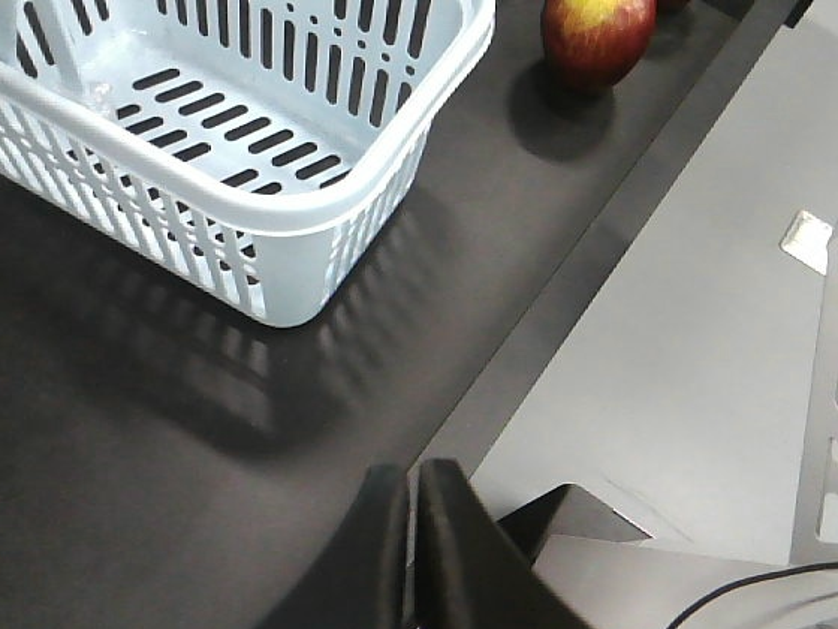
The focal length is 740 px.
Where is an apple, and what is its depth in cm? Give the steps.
Position in the image: (599, 33)
Opposite edges: (543, 47), (647, 47)
Size in the image = 647 - 543 = 104 px
Physical size ≈ 6.8 cm
Distance = focal length · physical size / size in the image = 740 · 6.8 / 104 = 48.4 cm
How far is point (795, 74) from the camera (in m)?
1.691
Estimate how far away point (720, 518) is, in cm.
116.3
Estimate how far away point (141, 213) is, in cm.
35.6
